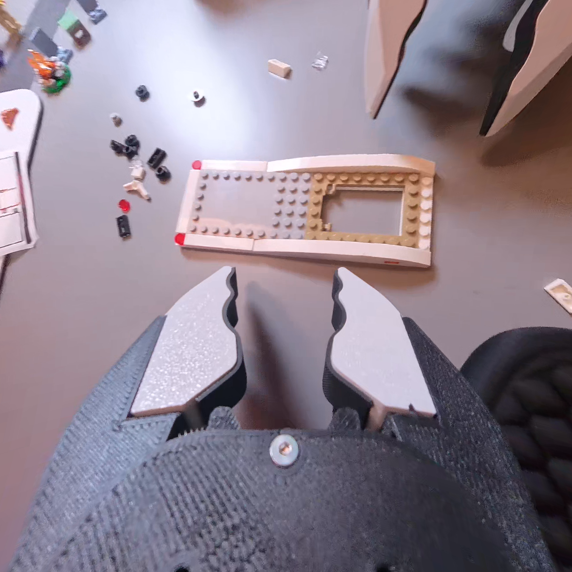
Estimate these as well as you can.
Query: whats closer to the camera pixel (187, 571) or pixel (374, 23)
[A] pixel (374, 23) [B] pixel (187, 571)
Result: [B] pixel (187, 571)
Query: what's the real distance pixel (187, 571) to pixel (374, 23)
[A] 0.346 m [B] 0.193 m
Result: [B] 0.193 m
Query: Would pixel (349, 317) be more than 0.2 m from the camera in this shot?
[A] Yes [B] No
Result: [B] No
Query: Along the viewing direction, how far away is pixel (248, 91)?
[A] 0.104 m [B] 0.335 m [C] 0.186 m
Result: [C] 0.186 m
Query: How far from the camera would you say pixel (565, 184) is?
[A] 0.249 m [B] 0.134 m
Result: [B] 0.134 m
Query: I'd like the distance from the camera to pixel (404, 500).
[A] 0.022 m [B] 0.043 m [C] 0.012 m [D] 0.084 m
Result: [B] 0.043 m
